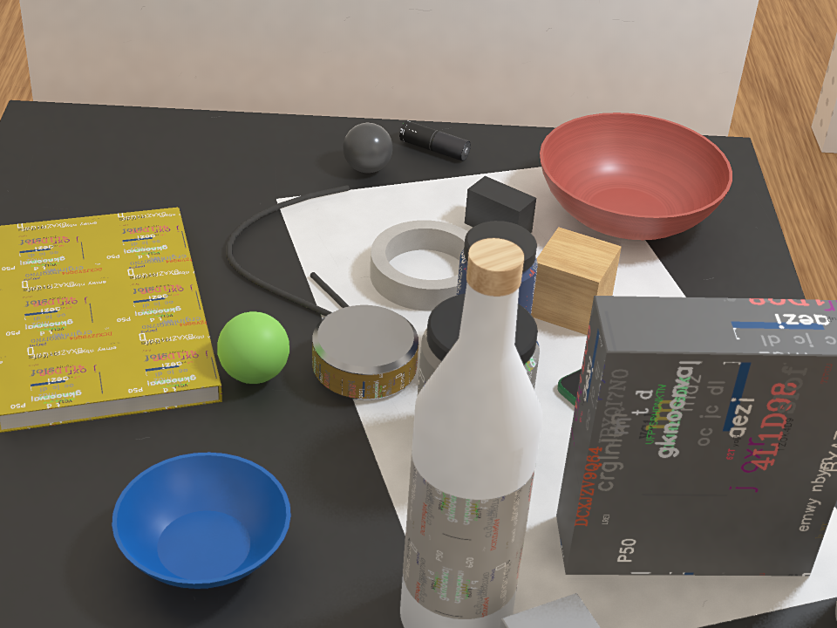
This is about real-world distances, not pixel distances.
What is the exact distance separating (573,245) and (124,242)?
390mm

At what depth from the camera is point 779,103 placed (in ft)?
9.277

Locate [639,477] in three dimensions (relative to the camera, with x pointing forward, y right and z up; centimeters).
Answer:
(90.8, 14.5, -10.7)

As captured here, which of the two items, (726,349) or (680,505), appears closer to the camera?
(726,349)

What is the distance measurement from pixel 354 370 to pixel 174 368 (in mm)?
142

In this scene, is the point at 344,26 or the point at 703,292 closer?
the point at 703,292

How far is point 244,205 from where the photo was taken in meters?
1.296

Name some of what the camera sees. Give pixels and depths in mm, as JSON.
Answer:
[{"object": "cube", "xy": [573, 278], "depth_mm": 1147}, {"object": "ball", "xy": [253, 347], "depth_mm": 1067}]

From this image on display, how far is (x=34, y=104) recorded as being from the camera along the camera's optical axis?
4.645 feet

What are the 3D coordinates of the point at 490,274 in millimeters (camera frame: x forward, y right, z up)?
(738, 38, 21)

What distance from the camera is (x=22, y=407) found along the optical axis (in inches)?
41.05

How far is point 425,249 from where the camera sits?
4.121ft

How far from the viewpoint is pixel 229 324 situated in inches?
42.61

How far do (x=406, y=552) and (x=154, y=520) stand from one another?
199mm

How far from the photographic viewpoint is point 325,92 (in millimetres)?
1550

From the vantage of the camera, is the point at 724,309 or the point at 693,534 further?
the point at 693,534

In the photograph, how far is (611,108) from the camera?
61.44 inches

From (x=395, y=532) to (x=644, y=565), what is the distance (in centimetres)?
17.7
